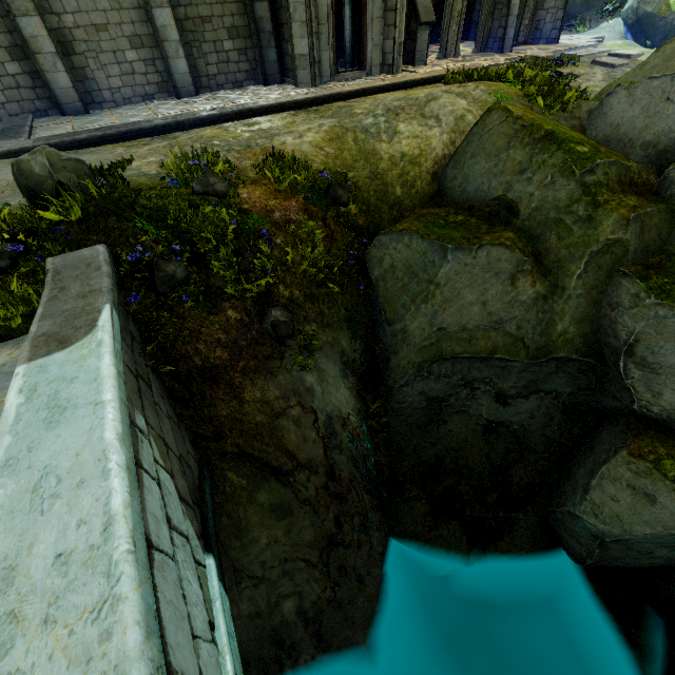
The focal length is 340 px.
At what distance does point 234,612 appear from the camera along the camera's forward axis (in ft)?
21.6

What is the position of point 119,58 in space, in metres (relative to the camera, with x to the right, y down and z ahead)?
(-6.89, -8.83, 10.68)

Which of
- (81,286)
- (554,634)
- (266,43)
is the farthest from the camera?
(266,43)

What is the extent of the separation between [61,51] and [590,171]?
47.4ft

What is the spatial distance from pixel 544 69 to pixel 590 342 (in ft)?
41.3

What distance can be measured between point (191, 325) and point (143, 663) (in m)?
5.04

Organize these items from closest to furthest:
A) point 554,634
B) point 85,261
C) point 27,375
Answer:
point 27,375 < point 85,261 < point 554,634

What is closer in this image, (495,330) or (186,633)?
(186,633)

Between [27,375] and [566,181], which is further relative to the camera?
[566,181]

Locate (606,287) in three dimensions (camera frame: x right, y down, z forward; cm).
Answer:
(492, -92, 617)

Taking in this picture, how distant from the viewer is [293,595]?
6953 mm

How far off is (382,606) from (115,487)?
8734 mm

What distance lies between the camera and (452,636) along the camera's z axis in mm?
9312

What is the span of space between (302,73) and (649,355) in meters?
12.9

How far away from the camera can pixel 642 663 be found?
7.14 metres

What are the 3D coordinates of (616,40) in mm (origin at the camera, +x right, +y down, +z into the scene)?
(15382, -16370, 18609)

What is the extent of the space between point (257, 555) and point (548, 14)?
25047 mm

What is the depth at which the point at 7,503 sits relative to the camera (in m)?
1.81

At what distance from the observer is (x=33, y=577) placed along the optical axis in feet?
5.06

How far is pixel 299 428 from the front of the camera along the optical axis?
22.4ft

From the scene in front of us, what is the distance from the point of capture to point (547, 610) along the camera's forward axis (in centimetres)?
923

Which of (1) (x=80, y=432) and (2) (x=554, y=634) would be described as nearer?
(1) (x=80, y=432)

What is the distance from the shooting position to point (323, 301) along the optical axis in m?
7.20
